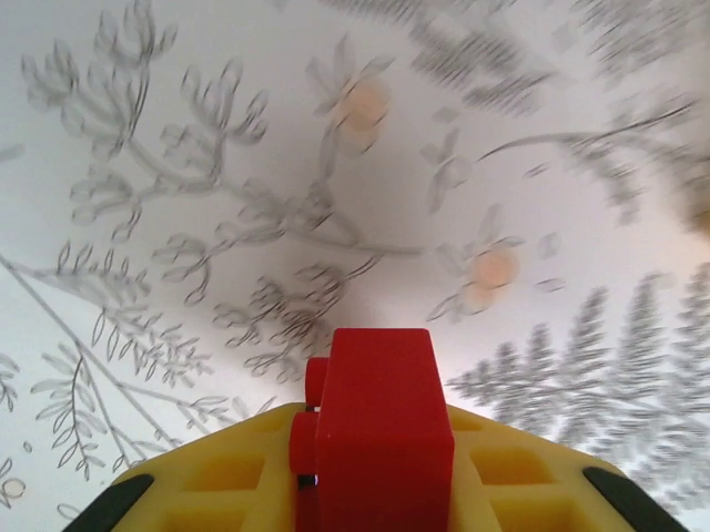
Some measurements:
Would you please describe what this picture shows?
A yellow gripper with black parts holds a red toy brick over a pale surface printed with grey leaves, branches and small peach-coloured spots.
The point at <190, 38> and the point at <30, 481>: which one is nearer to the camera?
The point at <190, 38>.
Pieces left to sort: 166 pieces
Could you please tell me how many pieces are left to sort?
There are 166 pieces left to sort.
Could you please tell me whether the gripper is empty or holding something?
The gripper is holding something between its fingers.
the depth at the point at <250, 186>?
The camera is 0.109 meters from the point at <250, 186>.
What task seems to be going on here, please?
A toy brick seems to be being picked up or moved with a gripper.
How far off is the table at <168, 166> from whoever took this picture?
About 0.105 meters from the camera.
